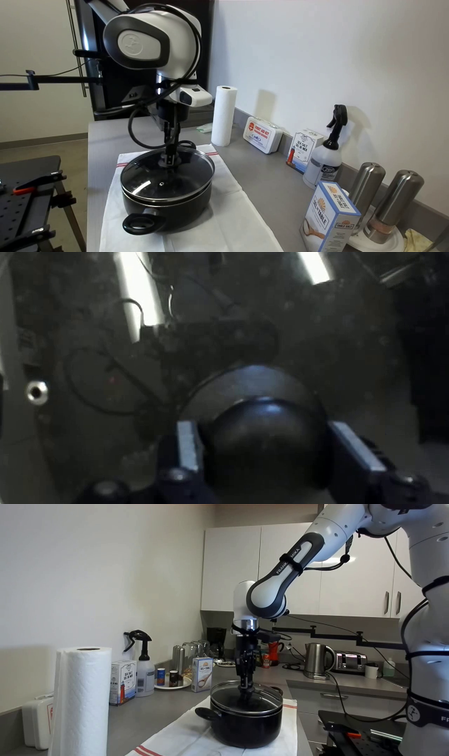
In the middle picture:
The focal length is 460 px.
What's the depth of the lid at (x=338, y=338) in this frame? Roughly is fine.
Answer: Roughly 209 mm
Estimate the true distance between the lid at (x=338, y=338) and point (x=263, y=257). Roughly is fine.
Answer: Roughly 48 mm
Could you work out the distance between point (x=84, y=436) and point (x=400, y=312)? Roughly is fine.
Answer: Roughly 150 mm
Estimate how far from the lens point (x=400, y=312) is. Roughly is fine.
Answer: Roughly 212 mm
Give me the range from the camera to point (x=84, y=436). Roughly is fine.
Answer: Roughly 201 mm
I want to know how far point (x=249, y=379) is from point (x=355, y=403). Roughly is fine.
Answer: Roughly 64 mm
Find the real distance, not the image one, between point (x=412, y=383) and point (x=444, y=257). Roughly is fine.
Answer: Roughly 56 mm
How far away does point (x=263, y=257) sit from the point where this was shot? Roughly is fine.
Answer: Roughly 200 mm
